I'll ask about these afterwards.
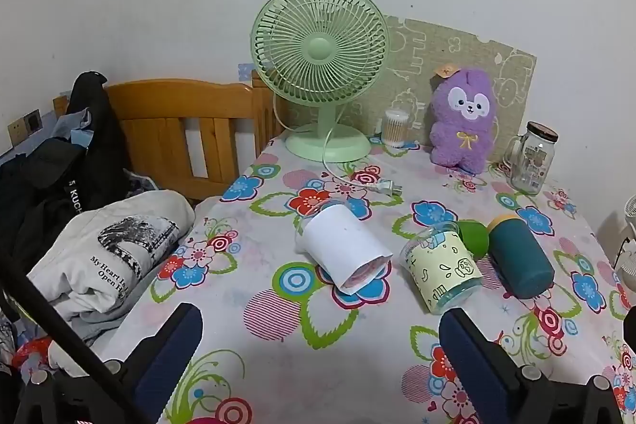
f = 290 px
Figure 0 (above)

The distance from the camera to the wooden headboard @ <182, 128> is 73.2 centimeters.
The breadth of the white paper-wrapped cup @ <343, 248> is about 6.2 centimeters.
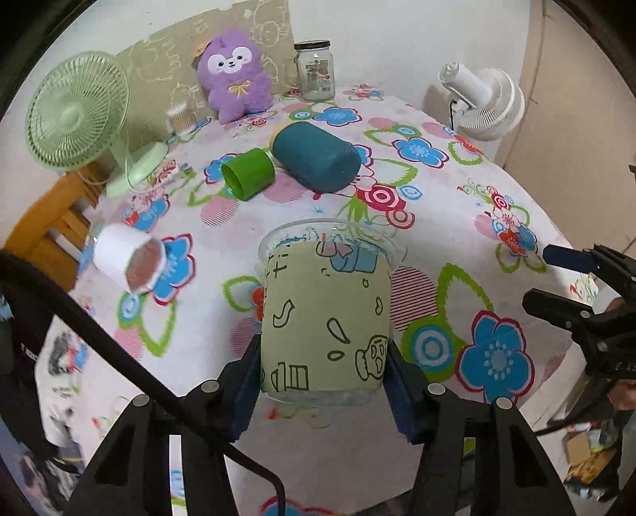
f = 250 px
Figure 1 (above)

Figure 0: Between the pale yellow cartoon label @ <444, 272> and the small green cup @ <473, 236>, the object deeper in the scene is the small green cup.
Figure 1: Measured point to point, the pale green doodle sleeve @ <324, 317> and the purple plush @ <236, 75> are 50.5 centimeters apart.
